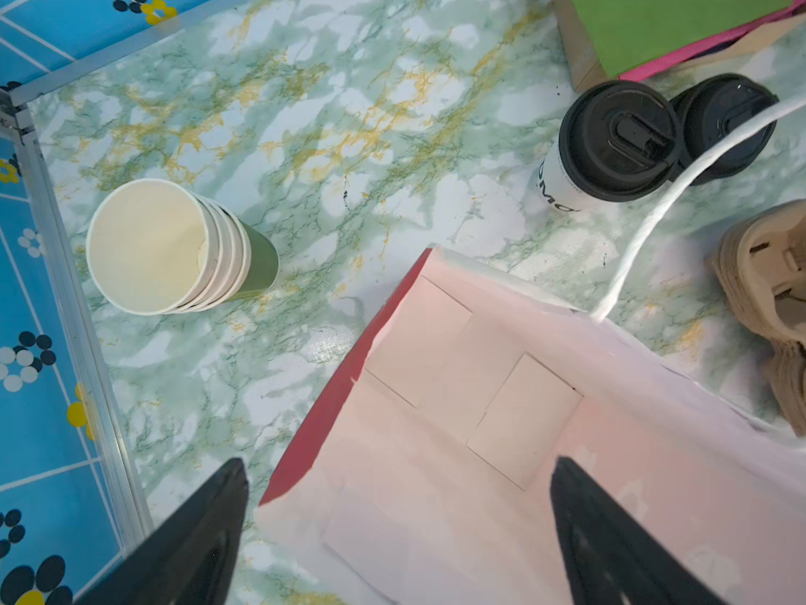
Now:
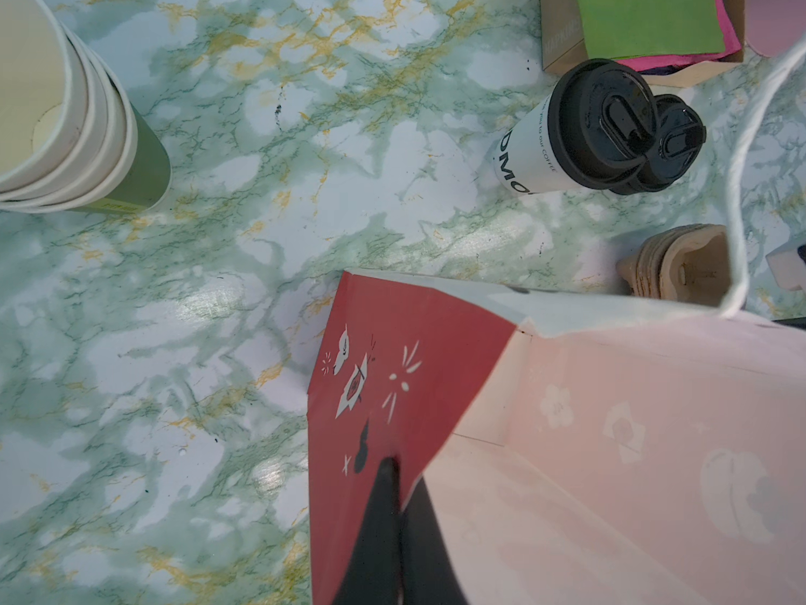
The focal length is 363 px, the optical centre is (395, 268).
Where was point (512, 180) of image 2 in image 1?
[554, 203]
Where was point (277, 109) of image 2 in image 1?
[344, 194]
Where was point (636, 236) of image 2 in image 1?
[723, 225]
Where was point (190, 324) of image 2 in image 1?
[304, 369]
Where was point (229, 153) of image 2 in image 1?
[315, 236]
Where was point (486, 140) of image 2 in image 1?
[526, 171]
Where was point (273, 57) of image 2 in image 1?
[336, 157]
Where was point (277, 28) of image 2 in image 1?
[337, 134]
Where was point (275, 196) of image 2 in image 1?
[351, 261]
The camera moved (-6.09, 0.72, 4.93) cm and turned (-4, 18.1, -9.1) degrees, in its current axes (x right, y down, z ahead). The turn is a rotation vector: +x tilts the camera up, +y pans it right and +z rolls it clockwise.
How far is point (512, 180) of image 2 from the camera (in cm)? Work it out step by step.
Same point in image 1: (554, 203)
Lens distortion: small
Corrected for the turn = (554, 203) rotated by (4, -18.1, 9.1) degrees = (441, 199)
Disparity in x = 441 - 512 = -71 px
Pixels from centre = 441 - 395 = 46 px
Depth = (focal length * move right - pixels from centre * move ahead) / disparity = (363 * (-6.09) - 46 * 4.93) / (-71) = (-2210.67 - 226.78) / (-71) = -2437.45 / (-71) = 34.3 cm
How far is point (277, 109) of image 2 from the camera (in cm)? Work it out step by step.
Same point in image 1: (344, 194)
Lens distortion: small, but non-square pixels can throw off triangulation
Depth by eye ≈ 31.4 cm
